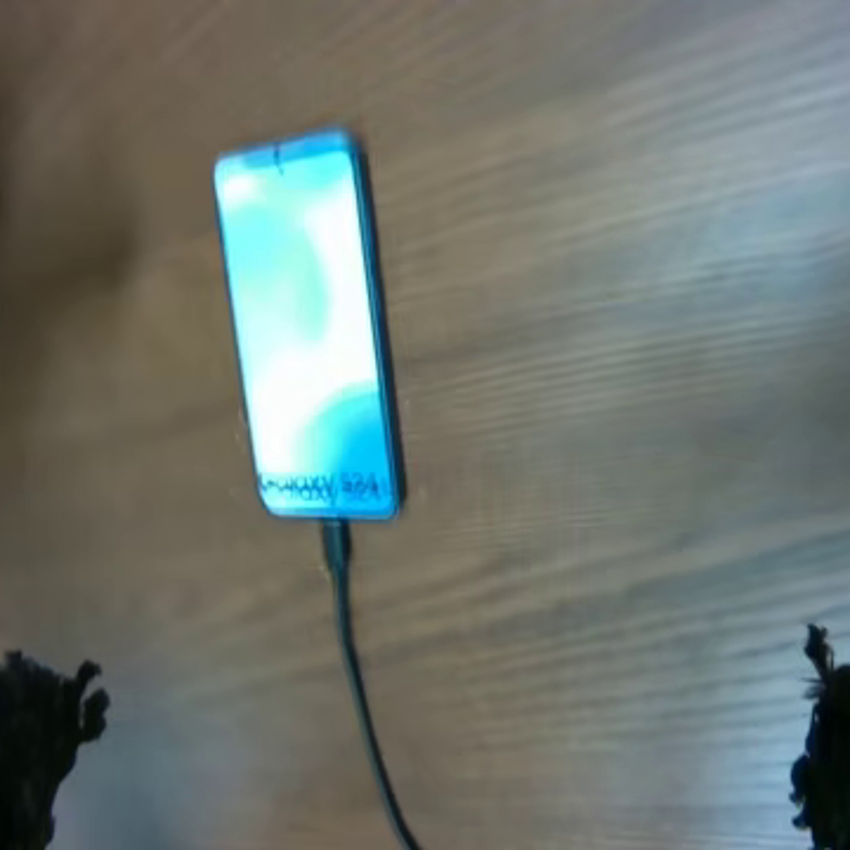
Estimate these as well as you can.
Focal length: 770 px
(1) In the real world, how long is the phone? (in mm) Format: JSON
Solution: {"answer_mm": 161}
(2) the depth at the phone? (in mm) Format: JSON
Solution: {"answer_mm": 317}
